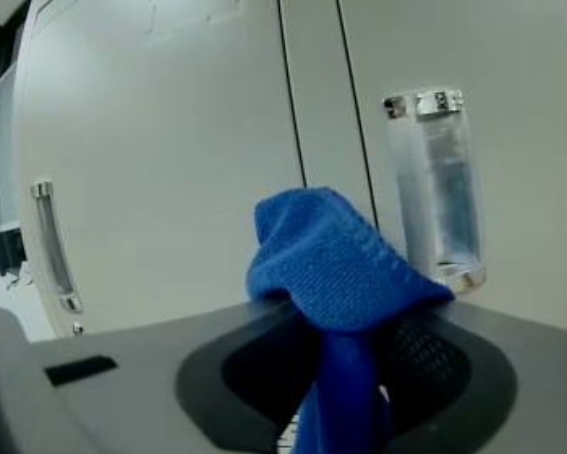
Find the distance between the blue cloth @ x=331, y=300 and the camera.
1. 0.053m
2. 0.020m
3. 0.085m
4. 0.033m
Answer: 3.
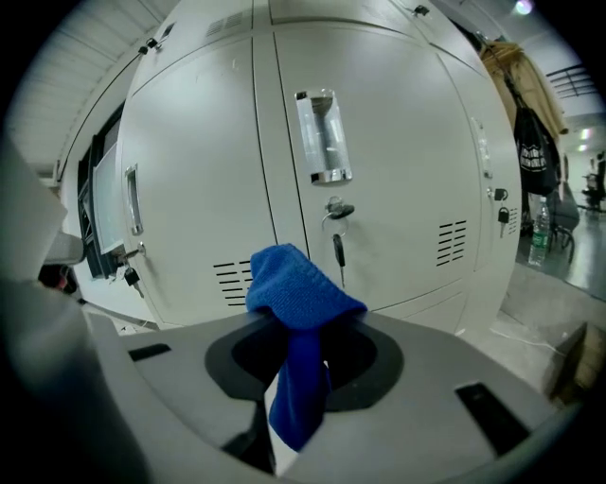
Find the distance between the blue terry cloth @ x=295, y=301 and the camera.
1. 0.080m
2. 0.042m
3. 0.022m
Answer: 1.
